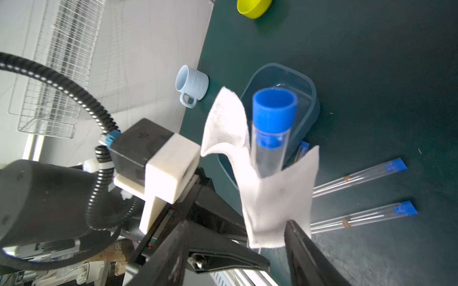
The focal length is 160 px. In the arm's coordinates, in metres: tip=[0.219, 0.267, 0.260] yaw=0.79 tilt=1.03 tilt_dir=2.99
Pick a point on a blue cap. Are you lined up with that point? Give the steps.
Blue cap: pixel (406, 209)
Where the gripper would land if it went straight down: (341, 209)
Offset right in the image ≈ 0.076 m
Offset up in the image ≈ 0.005 m
Image right, in the arm's axes = (cos(yaw), sin(yaw)) = (cos(0.79), sin(0.79)) = (0.704, 0.710)
Image up, in the arm's axes = (-sin(yaw), cos(yaw)) = (-0.710, 0.704)
Move = offset right · image right + offset up · image up = 0.076 · (0.704, 0.710) + 0.005 · (-0.710, 0.704) = (0.050, 0.057) m
Target = tip + move = (0.219, 0.267) + (0.050, 0.057) = (0.269, 0.324) m
Length of the move = √(0.050² + 0.057²) = 0.076 m
Lined up (within 0.02 m)? 0.076 ≥ 0.02, so no
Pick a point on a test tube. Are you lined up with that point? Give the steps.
Test tube: pixel (395, 166)
Where the gripper would land if it went straight down: (341, 209)
Offset right in the image ≈ 0.076 m
Offset up in the image ≈ 0.058 m
Image right, in the arm's axes = (cos(yaw), sin(yaw)) = (cos(0.79), sin(0.79)) = (0.704, 0.710)
Image up, in the arm's axes = (-sin(yaw), cos(yaw)) = (-0.710, 0.704)
Move = offset right · image right + offset up · image up = 0.076 · (0.704, 0.710) + 0.058 · (-0.710, 0.704) = (0.012, 0.095) m
Target = tip + move = (0.219, 0.267) + (0.012, 0.095) = (0.231, 0.362) m
Length of the move = √(0.012² + 0.095²) = 0.096 m
Lined up (within 0.02 m)? 0.096 ≥ 0.02, so no
